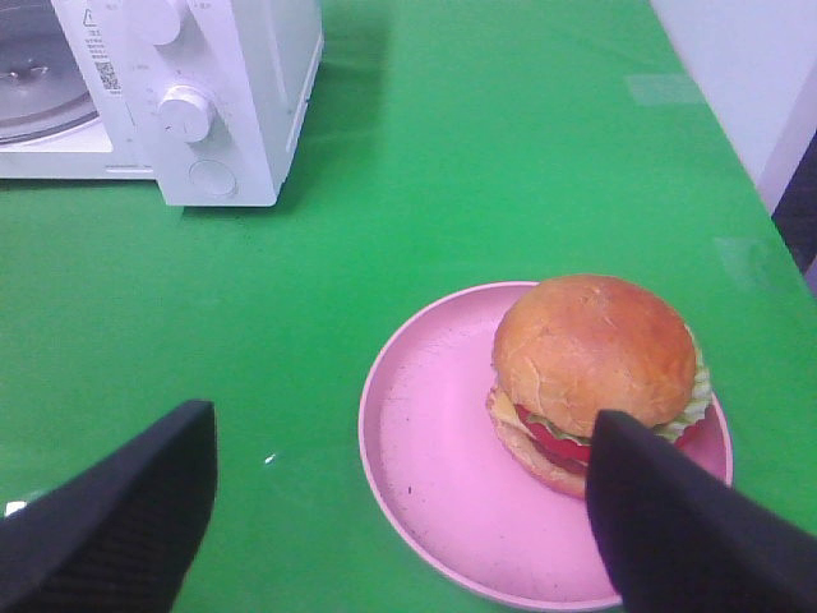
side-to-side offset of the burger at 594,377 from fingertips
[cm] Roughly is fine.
9 cm right, roughly.
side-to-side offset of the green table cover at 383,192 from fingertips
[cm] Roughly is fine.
2 cm left, roughly.
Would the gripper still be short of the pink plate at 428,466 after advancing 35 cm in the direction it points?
No.
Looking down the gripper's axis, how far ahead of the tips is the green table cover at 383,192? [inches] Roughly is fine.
Close to 18 in.
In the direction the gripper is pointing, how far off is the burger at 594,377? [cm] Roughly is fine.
18 cm along the approach axis.
